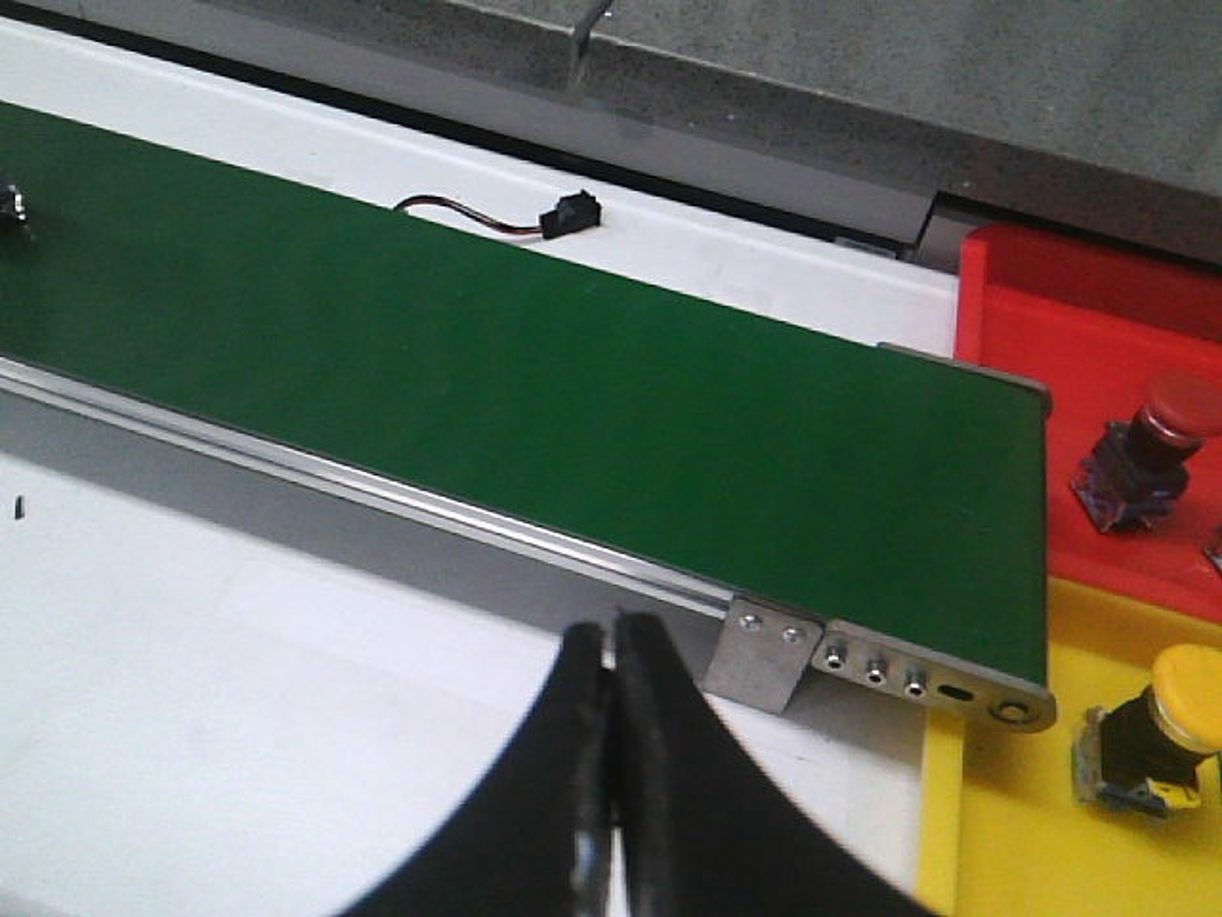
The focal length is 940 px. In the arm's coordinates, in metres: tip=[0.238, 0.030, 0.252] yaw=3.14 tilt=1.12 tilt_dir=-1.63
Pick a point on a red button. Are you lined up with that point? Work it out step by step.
Red button: at (1186, 400)
Spot straight below the gripper: below the picture
Gap right in the picture ≈ 0.264 m
Gap up in the picture ≈ 0.234 m
Picture right, in the arm's axes = (cos(yaw), sin(yaw)) = (cos(3.14), sin(3.14)) = (-1.000, 0.002)
Picture up, in the arm's axes = (-sin(yaw), cos(yaw)) = (-0.002, -1.000)
Move = gap right · picture right + gap up · picture up = 0.264 · (-1.000, 0.002) + 0.234 · (-0.002, -1.000) = (-0.264, -0.233) m
Target = tip + move = (0.238, 0.030) + (-0.264, -0.233) = (-0.026, -0.203) m
Distance to move = √((-0.264)² + (-0.233)²) = 0.352 m
Lined up (within 0.02 m)? 0.352 ≥ 0.02, so no
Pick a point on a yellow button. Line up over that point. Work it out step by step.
Yellow button: at (1190, 667)
Spot straight below the gripper: below the picture
Gap right in the picture ≈ 0.213 m
Gap up in the picture ≈ 0.107 m
Picture right, in the arm's axes = (cos(yaw), sin(yaw)) = (cos(3.14), sin(3.14)) = (-1.000, 0.002)
Picture up, in the arm's axes = (-sin(yaw), cos(yaw)) = (-0.002, -1.000)
Move = gap right · picture right + gap up · picture up = 0.213 · (-1.000, 0.002) + 0.107 · (-0.002, -1.000) = (-0.213, -0.107) m
Target = tip + move = (0.238, 0.030) + (-0.213, -0.107) = (0.025, -0.077) m
Distance to move = √((-0.213)² + (-0.107)²) = 0.238 m
Lined up before the move (within 0.02 m)? 0.238 ≥ 0.02, so no
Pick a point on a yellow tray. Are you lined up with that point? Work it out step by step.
Yellow tray: at (1012, 845)
Spot straight below the gripper: below the picture
Gap right in the picture ≈ 0.171 m
Gap up in the picture ≈ 0.075 m
Picture right, in the arm's axes = (cos(yaw), sin(yaw)) = (cos(3.14), sin(3.14)) = (-1.000, 0.002)
Picture up, in the arm's axes = (-sin(yaw), cos(yaw)) = (-0.002, -1.000)
Move = gap right · picture right + gap up · picture up = 0.171 · (-1.000, 0.002) + 0.075 · (-0.002, -1.000) = (-0.171, -0.075) m
Target = tip + move = (0.238, 0.030) + (-0.171, -0.075) = (0.067, -0.045) m
Distance to move = √((-0.171)² + (-0.075)²) = 0.187 m
Lined up (within 0.02 m)? 0.187 ≥ 0.02, so no
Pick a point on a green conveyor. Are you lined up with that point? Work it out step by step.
Green conveyor: at (825, 476)
Spot straight below the gripper: below the picture
Gap right in the picture ≈ 0.101 m
Gap up in the picture ≈ 0.188 m
Picture right, in the arm's axes = (cos(yaw), sin(yaw)) = (cos(3.14), sin(3.14)) = (-1.000, 0.002)
Picture up, in the arm's axes = (-sin(yaw), cos(yaw)) = (-0.002, -1.000)
Move = gap right · picture right + gap up · picture up = 0.101 · (-1.000, 0.002) + 0.188 · (-0.002, -1.000) = (-0.101, -0.188) m
Target = tip + move = (0.238, 0.030) + (-0.101, -0.188) = (0.137, -0.158) m
Distance to move = √((-0.101)² + (-0.188)²) = 0.213 m
Lined up (within 0.02 m)? 0.213 ≥ 0.02, so no
